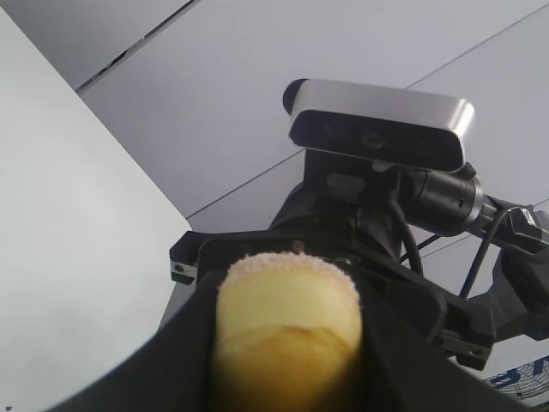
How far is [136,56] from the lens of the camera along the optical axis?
2.533ft

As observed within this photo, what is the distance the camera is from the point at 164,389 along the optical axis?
0.219 ft

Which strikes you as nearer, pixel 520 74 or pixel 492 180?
pixel 520 74

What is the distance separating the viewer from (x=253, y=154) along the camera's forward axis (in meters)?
0.88

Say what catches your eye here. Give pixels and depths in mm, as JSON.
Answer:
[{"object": "bread", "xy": [288, 326], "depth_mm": 79}]

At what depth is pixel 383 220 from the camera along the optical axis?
0.732 ft

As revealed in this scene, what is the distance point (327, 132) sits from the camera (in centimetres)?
19.4

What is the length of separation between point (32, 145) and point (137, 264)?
0.20 meters

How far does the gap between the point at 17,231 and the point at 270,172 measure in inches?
20.96

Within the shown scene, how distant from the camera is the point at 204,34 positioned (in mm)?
753

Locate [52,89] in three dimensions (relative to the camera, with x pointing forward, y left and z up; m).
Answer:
(0.603, 0.315, 0.145)

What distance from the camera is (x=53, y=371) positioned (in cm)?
39.2

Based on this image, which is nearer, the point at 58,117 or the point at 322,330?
the point at 322,330

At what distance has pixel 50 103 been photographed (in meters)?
0.58

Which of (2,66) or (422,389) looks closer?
(422,389)

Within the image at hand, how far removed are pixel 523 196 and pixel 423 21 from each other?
448mm

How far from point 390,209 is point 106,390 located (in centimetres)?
18.5

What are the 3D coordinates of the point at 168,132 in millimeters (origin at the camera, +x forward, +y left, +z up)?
(849, 214, 119)
